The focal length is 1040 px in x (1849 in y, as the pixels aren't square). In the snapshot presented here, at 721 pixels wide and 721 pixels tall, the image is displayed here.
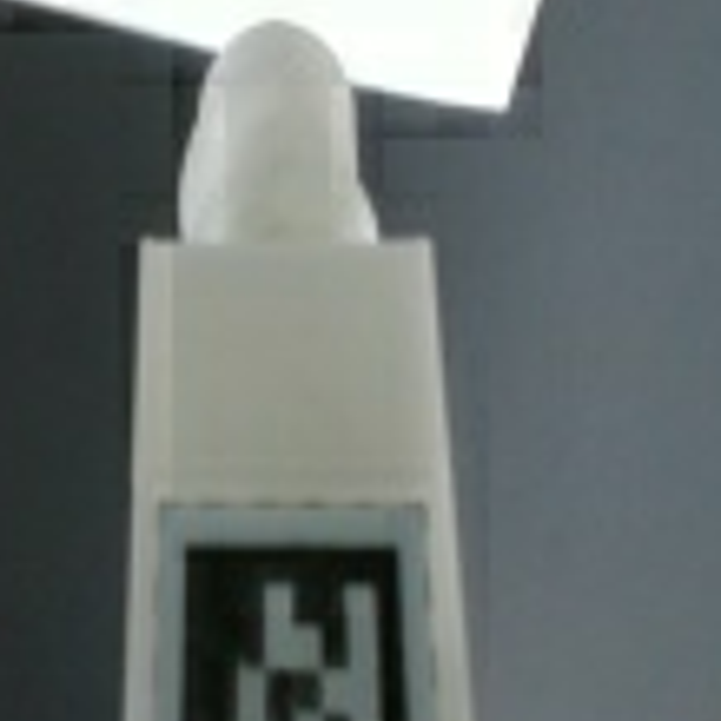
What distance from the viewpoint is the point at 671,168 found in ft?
0.885

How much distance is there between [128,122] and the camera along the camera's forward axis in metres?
0.246

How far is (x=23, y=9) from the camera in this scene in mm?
231

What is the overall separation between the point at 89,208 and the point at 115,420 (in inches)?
1.73

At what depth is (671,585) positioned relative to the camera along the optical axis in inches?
13.42

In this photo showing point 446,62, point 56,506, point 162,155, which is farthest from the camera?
point 56,506

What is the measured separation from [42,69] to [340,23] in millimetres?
75

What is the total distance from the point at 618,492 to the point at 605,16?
0.099 meters

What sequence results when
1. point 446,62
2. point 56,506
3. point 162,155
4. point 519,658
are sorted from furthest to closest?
point 519,658 → point 56,506 → point 162,155 → point 446,62

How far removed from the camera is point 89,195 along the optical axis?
25.4cm

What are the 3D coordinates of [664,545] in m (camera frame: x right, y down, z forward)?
(0.092, 0.032, 0.333)

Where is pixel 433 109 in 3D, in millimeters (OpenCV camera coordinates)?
(17, -33, 255)

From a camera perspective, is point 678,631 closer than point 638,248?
No

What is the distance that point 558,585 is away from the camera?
336mm

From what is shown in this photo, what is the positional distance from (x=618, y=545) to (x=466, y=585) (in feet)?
0.150

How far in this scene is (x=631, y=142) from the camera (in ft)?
0.871

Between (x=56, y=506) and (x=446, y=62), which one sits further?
(x=56, y=506)

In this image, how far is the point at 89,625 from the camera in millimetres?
324

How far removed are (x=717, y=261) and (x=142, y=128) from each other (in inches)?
5.85

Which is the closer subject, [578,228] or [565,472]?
[578,228]

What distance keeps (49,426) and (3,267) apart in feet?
0.115

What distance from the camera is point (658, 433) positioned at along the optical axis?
31.0 centimetres

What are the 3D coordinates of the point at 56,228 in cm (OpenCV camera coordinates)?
(-7.6, -1.9, 25.7)
